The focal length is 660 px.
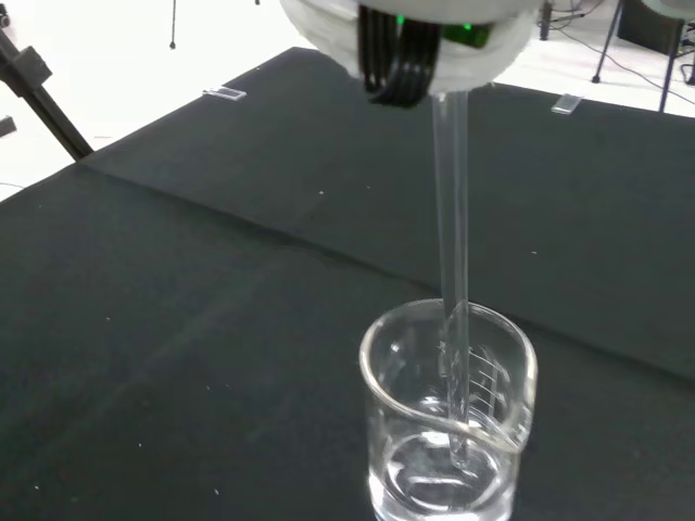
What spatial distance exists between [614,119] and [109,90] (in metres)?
2.408

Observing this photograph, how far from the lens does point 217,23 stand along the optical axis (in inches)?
126.94

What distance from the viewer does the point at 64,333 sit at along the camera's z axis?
0.424 m

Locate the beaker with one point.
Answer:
[447,424]

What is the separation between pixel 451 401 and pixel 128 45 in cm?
310.0

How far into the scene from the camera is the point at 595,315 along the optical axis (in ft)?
1.366

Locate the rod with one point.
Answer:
(453, 250)

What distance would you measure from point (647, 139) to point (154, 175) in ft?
1.430

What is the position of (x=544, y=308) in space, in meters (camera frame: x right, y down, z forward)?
(0.123, 0.030, 0.423)

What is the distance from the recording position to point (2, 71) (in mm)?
581

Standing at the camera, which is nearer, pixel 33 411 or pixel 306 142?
pixel 33 411

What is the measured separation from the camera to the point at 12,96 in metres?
2.556

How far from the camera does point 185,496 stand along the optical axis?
0.326 meters

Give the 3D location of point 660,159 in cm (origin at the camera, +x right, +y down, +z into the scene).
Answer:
(26.2, -8.7, 56.6)

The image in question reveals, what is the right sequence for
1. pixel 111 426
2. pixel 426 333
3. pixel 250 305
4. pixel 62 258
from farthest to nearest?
pixel 62 258 → pixel 250 305 → pixel 111 426 → pixel 426 333

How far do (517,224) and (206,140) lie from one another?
1.000 feet

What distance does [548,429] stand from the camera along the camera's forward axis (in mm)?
349

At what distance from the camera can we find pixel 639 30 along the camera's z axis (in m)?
2.770

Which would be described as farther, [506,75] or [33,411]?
[506,75]
